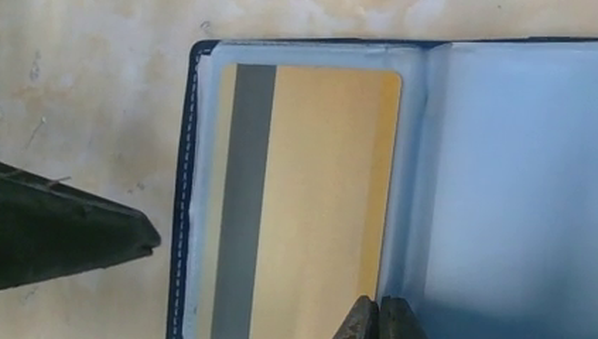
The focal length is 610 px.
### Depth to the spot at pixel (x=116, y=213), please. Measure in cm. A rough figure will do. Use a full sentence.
Along the camera's viewing axis, the spot at pixel (x=116, y=213) is 17 cm out.

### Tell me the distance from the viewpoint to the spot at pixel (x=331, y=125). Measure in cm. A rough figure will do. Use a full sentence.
In this image, the depth of the spot at pixel (x=331, y=125) is roughly 16 cm.

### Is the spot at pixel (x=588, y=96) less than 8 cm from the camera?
No.

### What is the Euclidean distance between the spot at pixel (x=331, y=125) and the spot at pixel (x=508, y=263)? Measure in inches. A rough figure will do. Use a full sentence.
The spot at pixel (x=331, y=125) and the spot at pixel (x=508, y=263) are 2 in apart.

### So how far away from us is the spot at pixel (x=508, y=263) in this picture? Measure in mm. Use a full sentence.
In this image, the depth of the spot at pixel (x=508, y=263) is roughly 128 mm.

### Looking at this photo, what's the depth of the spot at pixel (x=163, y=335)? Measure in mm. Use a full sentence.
The spot at pixel (x=163, y=335) lies at roughly 199 mm from the camera.

